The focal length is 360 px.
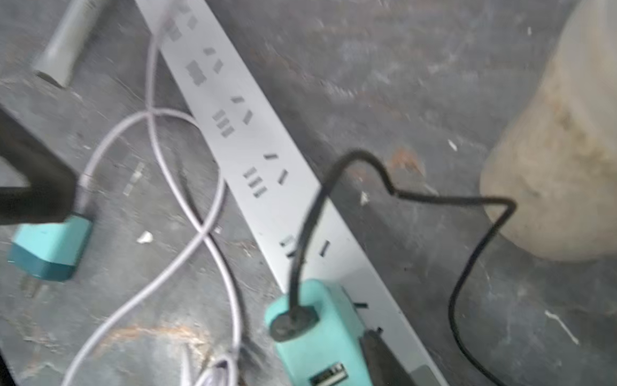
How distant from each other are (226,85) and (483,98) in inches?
6.30

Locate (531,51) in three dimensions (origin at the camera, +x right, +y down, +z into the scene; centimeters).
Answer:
(13.2, -8.0, 23.3)

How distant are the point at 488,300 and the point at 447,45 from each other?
14.8 centimetres

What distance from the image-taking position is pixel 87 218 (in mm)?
234

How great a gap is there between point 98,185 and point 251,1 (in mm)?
177

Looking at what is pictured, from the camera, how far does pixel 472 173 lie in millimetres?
216

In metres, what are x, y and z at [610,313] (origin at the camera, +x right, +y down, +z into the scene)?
(0.142, 0.053, 0.190)

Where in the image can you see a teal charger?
(325,373)

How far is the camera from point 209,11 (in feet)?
0.861

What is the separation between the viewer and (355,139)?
236mm

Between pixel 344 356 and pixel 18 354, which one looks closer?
pixel 344 356

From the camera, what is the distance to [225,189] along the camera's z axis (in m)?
0.243

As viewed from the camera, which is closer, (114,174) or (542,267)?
(542,267)

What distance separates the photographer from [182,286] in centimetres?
22.1

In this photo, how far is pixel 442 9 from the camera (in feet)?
0.829

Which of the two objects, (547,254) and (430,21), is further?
(430,21)

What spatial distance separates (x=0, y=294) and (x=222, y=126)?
19.0cm

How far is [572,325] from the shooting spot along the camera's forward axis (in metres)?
0.188
